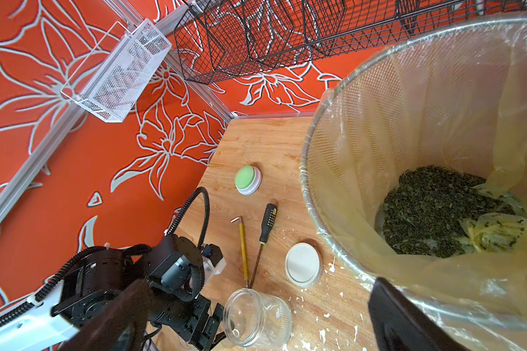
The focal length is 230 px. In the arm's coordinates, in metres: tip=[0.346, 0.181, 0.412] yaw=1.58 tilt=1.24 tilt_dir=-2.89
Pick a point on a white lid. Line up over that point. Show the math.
White lid: pixel (302, 257)
Going straight down, the gripper lands at: (411, 348)
Error right in the image: about -0.151 m
Error up in the image: about 0.145 m
Image right, in the arm's axes = (cos(yaw), sin(yaw)) = (cos(1.58), sin(1.58)) = (-0.009, 1.000)
Image up, in the arm's axes = (-sin(yaw), cos(yaw)) = (-1.000, -0.009)
Move = error right * image right + error up * image up = -0.151 * (-0.009, 1.000) + 0.145 * (-1.000, -0.009) = (-0.144, -0.152) m
Goal = tip + move = (0.346, 0.181) + (-0.144, -0.152) = (0.202, 0.029) m
Distance to move = sqrt((-0.144)^2 + (-0.152)^2) = 0.209 m
Lined up to begin with (within 0.02 m)? 0.209 >= 0.02, so no
